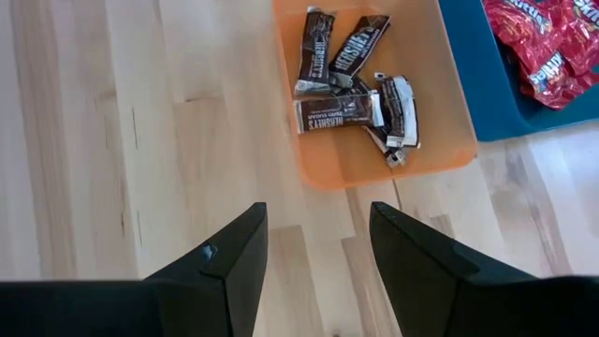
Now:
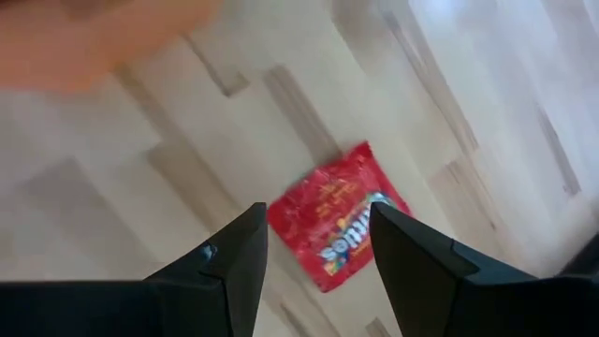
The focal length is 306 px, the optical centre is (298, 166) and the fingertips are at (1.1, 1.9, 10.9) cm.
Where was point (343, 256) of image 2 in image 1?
out of view
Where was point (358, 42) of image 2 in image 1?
[504, 216]
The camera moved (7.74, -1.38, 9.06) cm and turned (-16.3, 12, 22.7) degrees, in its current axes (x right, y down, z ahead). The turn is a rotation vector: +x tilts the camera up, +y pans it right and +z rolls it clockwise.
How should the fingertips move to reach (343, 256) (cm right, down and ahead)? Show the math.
Same point in image 1: out of view, so can't triangulate
Depth by eye ≈ 20.1 cm
Right of the camera = (x - centre x) × depth / focal length = (343 - 298) × 20.1 / 306 = 3.0 cm
Down from the camera = (y - centre y) × depth / focal length = (256 - 166) × 20.1 / 306 = 5.9 cm
From the fingertips = (right, down, depth) - fingertips = (3.0, 5.9, 20.1) - (1.1, 1.9, 10.9) = (1.9, 4.0, 9.2) cm
Is that point where the fingertips would close? no
